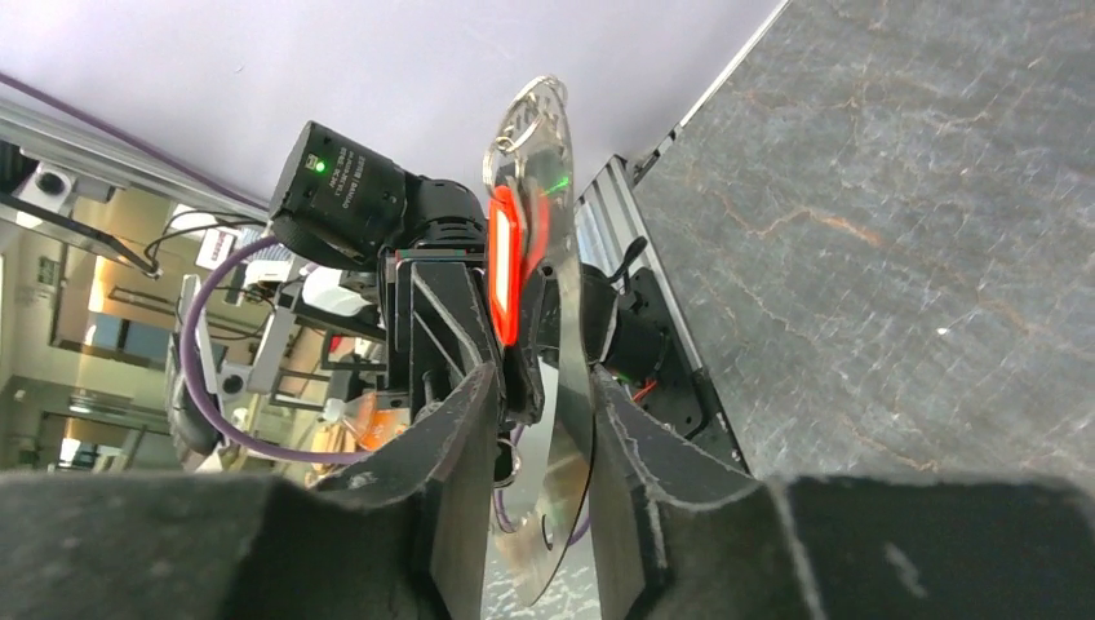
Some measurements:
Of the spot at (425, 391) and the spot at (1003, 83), the spot at (425, 391) is higher.
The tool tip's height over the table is 285 mm.
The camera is 360 mm above the table.
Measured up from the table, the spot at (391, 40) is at 306 mm.
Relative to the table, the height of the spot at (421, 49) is 275 mm.
